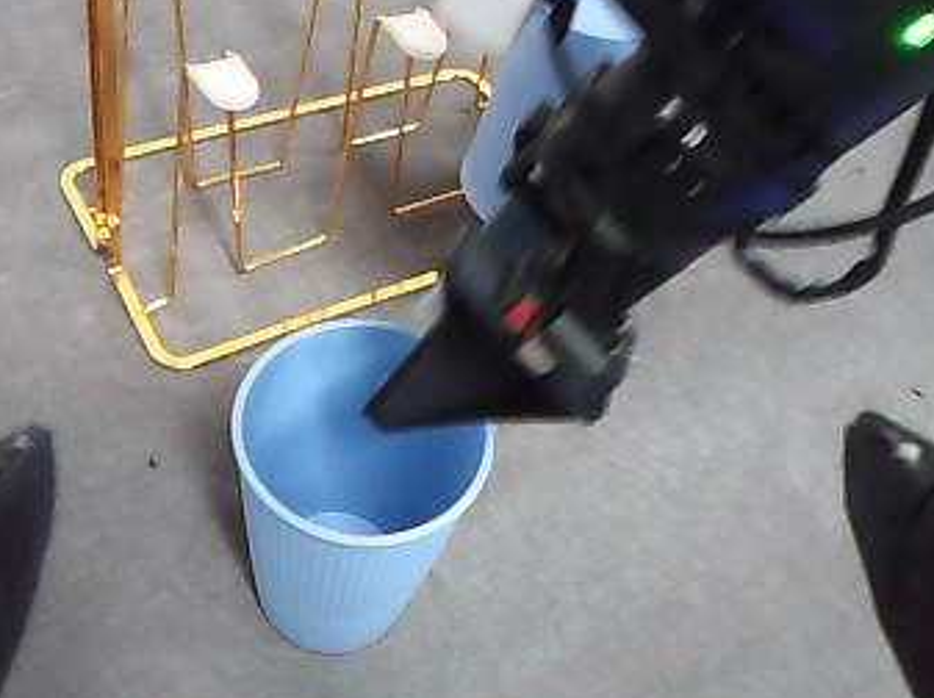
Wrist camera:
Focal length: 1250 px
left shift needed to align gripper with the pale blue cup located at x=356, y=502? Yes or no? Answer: Yes
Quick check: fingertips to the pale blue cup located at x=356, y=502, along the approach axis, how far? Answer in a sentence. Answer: It's 29.2 cm.
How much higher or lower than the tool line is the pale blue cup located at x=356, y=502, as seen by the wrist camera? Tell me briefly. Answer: About 20.0 cm down.
